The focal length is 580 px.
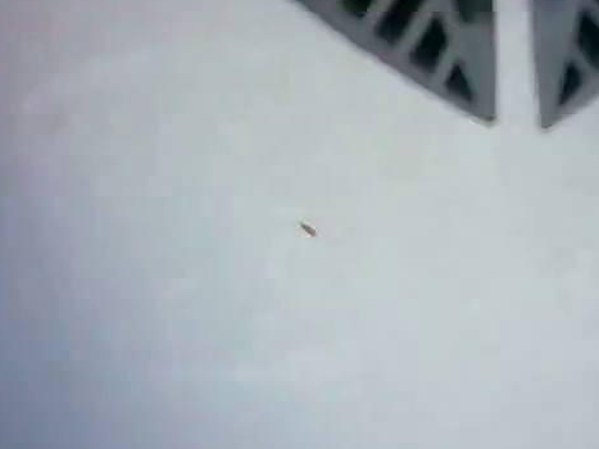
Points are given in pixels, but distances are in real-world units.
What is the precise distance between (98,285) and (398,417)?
0.304ft

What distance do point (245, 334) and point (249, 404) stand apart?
0.019 meters

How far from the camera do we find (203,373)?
0.161 metres

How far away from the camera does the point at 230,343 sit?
166 mm

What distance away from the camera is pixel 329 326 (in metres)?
0.172

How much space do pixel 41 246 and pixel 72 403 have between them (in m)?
0.044

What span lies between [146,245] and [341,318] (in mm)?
61

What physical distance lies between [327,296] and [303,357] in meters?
0.019

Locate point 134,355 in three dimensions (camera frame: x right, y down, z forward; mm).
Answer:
(-45, 36, 160)

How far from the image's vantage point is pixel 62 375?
0.156m

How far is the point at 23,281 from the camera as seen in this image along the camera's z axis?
0.163 metres

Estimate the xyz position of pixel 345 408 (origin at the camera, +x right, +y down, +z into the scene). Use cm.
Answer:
(1.3, 5.2, 16.4)

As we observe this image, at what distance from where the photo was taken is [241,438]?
157 millimetres

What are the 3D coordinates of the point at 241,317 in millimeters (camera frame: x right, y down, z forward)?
(-17, 27, 169)

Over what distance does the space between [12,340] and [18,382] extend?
1.1 centimetres

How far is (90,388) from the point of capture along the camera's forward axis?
156 millimetres

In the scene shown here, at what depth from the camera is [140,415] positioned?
0.155 metres

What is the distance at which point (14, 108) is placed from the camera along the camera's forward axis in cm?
18.1
